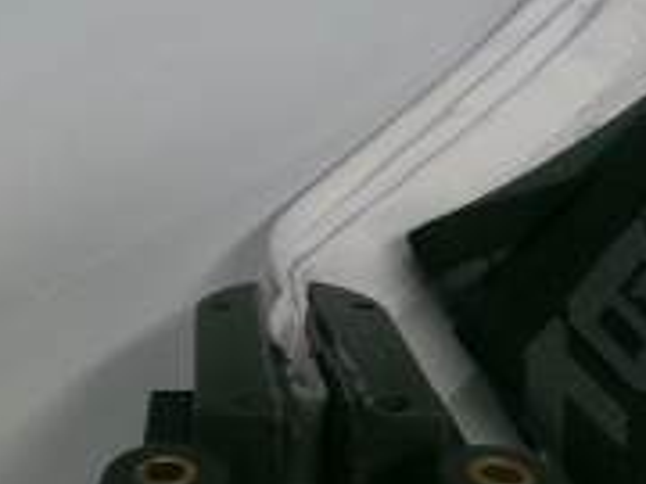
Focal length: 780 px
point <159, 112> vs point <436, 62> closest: point <159, 112>
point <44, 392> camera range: 0.110 meters
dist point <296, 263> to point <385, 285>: 0.017 meters
